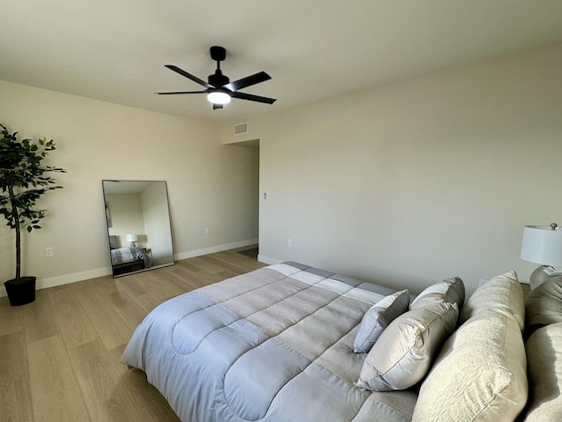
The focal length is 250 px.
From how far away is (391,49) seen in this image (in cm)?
220

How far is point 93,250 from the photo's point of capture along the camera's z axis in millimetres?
3488

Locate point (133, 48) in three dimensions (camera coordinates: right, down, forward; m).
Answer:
(-1.26, -1.37, 2.12)

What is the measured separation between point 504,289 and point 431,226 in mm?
1576

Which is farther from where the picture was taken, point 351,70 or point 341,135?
point 341,135

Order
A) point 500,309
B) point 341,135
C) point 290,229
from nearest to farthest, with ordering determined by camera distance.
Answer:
point 500,309 → point 341,135 → point 290,229

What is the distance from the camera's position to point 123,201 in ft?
12.2

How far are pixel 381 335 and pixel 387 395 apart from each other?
230 mm

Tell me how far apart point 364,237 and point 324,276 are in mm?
1162

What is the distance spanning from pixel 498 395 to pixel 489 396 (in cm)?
2

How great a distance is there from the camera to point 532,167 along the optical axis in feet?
7.34

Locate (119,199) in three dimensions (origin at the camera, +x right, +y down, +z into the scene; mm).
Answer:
(-2460, -168, 3681)

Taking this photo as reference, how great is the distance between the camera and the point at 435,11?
1.75 m

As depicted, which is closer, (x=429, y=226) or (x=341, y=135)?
(x=429, y=226)

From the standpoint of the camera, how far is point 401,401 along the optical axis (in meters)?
0.97

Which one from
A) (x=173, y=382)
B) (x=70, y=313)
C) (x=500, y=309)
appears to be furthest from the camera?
(x=70, y=313)

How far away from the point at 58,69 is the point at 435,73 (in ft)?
12.4

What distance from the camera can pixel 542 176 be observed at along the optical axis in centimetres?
220

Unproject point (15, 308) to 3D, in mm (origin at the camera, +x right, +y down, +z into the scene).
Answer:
(-2899, 1066, 2539)

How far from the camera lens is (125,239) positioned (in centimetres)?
369

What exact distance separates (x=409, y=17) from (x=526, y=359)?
6.77 feet

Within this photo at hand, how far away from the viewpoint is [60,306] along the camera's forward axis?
2626 mm
